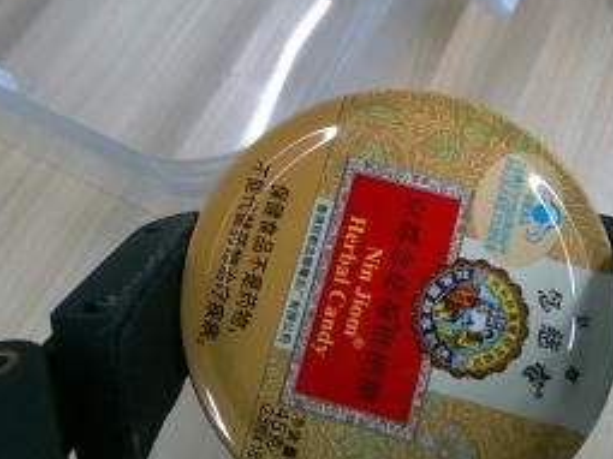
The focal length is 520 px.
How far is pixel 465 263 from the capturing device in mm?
77

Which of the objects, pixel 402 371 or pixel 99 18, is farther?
pixel 99 18

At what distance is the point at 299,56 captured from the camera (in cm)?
25.4

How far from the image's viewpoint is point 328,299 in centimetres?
7.8

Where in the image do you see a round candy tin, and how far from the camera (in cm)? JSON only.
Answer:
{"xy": [400, 289], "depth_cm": 7.7}

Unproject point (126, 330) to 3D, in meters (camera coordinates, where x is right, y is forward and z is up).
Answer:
(-0.023, 0.068, -0.013)

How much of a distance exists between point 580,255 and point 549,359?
0.016 metres

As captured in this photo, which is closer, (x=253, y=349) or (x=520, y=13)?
(x=253, y=349)

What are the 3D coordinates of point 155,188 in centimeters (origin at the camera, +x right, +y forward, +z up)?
(-6.7, 23.7, 1.8)

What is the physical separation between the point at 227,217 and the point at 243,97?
179mm

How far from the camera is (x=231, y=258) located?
3.16 inches

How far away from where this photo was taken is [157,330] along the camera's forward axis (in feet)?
0.254

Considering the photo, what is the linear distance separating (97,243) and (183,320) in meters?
0.166

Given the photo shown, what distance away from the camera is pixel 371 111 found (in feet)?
0.263

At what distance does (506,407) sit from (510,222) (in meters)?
0.027

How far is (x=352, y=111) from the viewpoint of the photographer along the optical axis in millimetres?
80

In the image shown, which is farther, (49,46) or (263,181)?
(49,46)

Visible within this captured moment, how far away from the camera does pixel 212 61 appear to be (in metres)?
0.255
